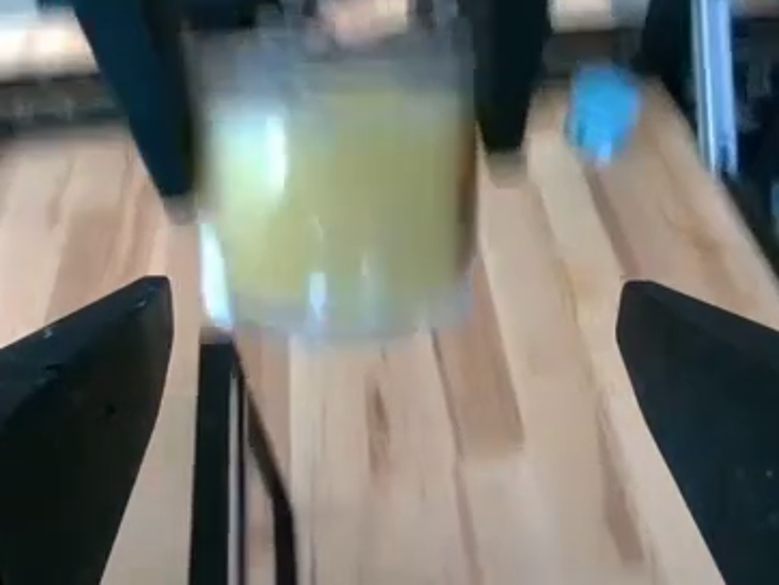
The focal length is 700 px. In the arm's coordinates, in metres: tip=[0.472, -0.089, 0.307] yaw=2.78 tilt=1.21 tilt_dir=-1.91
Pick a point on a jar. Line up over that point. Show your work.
Jar: pixel (336, 198)
Where the gripper would land: (404, 325)
Offset right in the image: about -0.009 m
Offset up in the image: about 0.007 m
Image right, in the arm's axes = (cos(yaw), sin(yaw)) = (cos(2.78), sin(2.78)) = (-0.935, 0.354)
Image up, in the arm's axes = (-sin(yaw), cos(yaw)) = (-0.354, -0.935)
Move = offset right * image right + offset up * image up = -0.009 * (-0.935, 0.354) + 0.007 * (-0.354, -0.935) = (0.006, -0.010) m
New position = tip + move = (0.472, -0.089) + (0.006, -0.010) = (0.478, -0.099) m
Length of the move = sqrt(0.006^2 + (-0.010)^2) = 0.012 m
Lined up before the move (within 0.02 m)? 0.012 < 0.02, so yes
